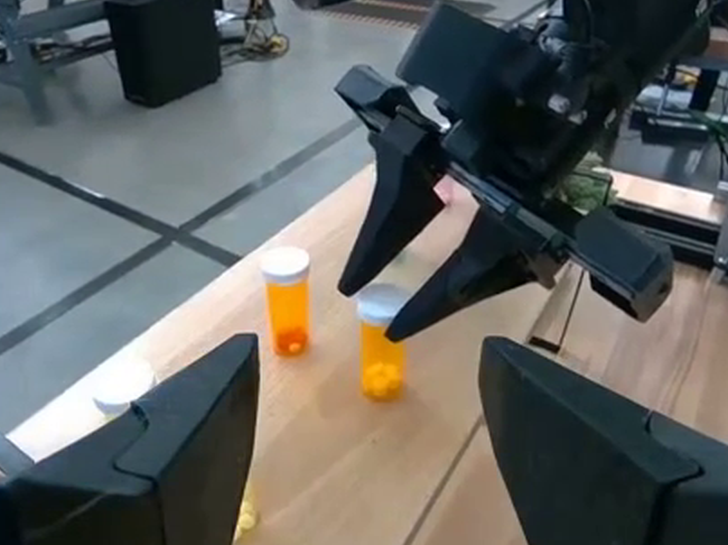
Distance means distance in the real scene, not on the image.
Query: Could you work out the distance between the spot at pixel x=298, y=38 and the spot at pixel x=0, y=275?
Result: approx 283.1 centimetres
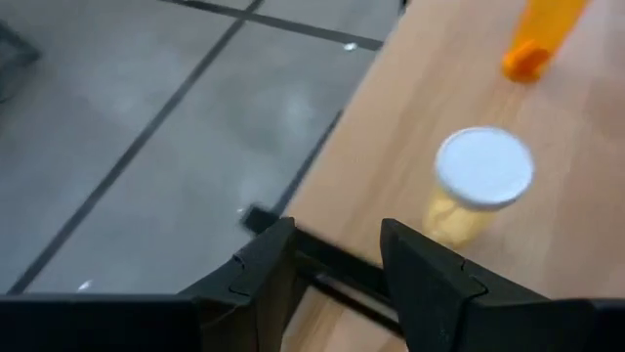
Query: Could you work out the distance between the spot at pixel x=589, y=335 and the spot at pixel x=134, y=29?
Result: approx 252.4 centimetres
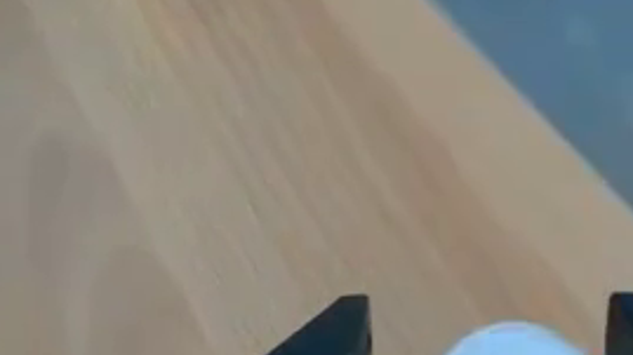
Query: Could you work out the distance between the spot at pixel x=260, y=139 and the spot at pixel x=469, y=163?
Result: approx 6.0 centimetres
